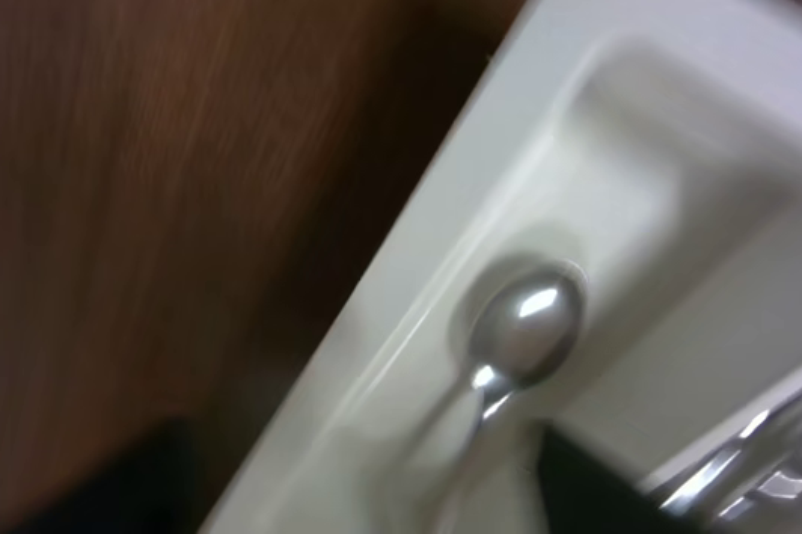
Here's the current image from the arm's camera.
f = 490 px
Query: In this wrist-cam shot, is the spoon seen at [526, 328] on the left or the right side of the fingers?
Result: right
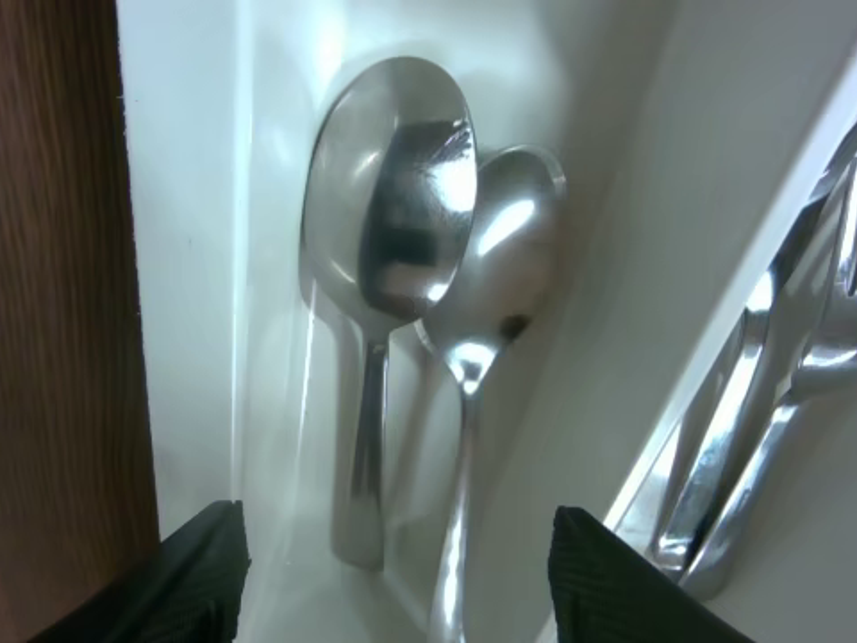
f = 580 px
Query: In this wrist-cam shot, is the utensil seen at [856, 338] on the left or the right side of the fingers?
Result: right
